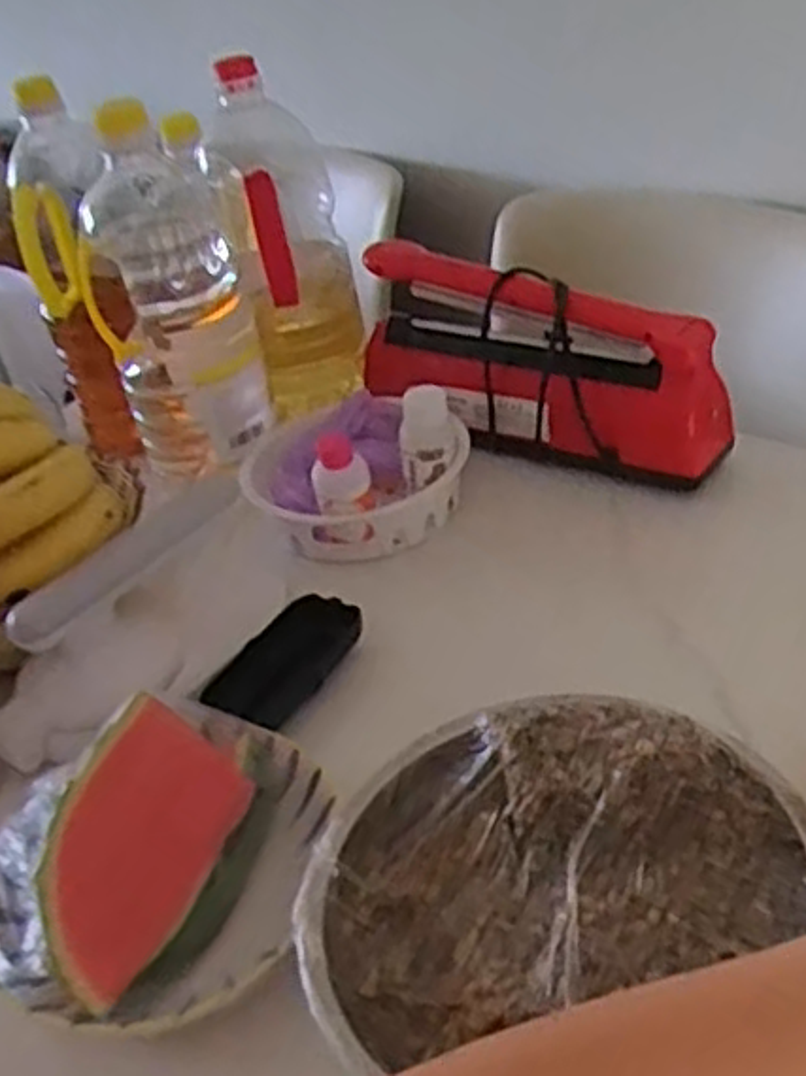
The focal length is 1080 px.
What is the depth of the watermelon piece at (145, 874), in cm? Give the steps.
Edge pixels: (202, 731), (60, 983)
Real size ≈ 13.9 cm
Size in the image = √((202 − 60)² + (983 − 731)²) = 289 px
Distance = focal length × real size / size in the image = 1080 × 13.9 / 289 = 51.9 cm
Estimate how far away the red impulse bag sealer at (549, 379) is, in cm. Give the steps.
Edge pixels: (370, 335), (733, 417)
Real size ≈ 27.9 cm
Size in the image = √((733 − 370)² + (417 − 335)²) = 372 px
Distance = focal length × real size / size in the image = 1080 × 27.9 / 372 = 81.0 cm
